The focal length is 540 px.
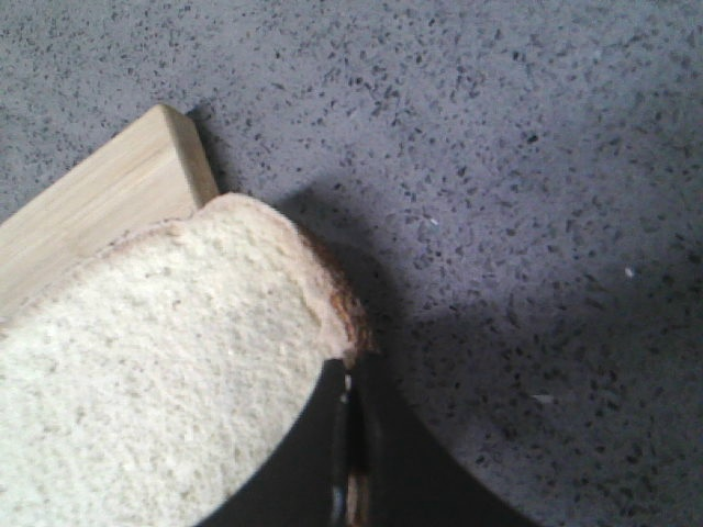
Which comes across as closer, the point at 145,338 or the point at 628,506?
the point at 628,506

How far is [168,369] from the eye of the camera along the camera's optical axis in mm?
141

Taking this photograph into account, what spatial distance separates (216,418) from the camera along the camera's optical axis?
0.433ft

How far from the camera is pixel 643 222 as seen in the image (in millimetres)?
133

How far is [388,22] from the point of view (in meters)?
0.178

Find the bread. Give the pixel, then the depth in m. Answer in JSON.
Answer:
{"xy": [143, 372], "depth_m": 0.144}

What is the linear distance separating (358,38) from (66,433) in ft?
0.489

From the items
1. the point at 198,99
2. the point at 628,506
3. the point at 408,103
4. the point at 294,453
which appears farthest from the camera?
the point at 198,99

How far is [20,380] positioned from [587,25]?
0.191m

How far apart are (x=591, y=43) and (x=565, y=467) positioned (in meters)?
0.110

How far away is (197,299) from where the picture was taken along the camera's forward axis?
141 mm

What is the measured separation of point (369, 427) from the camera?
8.4cm

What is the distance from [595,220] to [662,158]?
21mm

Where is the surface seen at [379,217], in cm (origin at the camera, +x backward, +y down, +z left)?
(-16.4, -1.0, -1.0)

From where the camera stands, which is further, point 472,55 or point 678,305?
point 472,55

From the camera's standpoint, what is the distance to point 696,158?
13.1 centimetres

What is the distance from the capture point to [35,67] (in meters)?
0.259

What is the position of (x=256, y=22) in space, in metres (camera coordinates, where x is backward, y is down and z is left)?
(-0.203, -0.085, 0.034)
